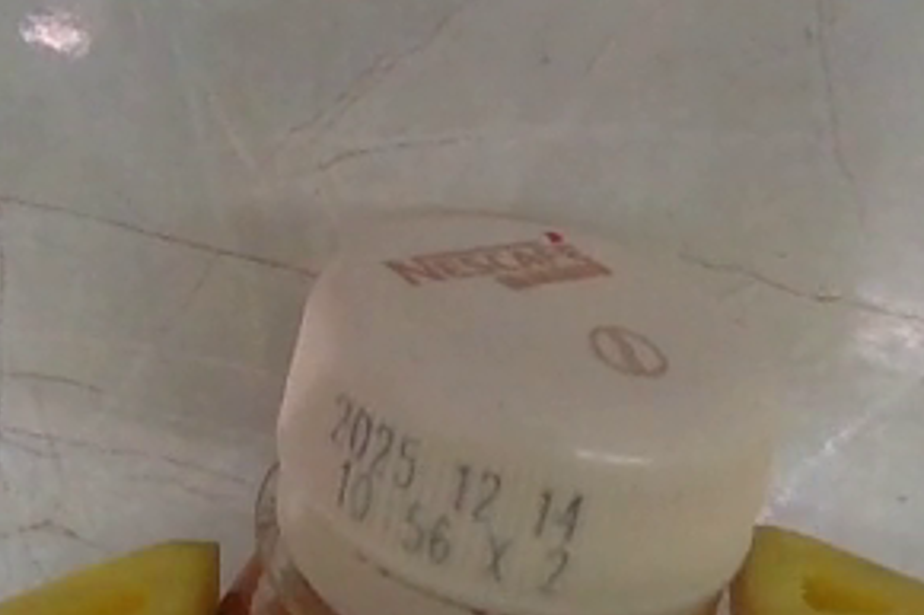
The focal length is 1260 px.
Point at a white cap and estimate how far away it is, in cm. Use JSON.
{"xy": [527, 425], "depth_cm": 7.2}
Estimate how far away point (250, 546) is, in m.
0.11
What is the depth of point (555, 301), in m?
0.08
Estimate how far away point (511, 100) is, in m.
0.09
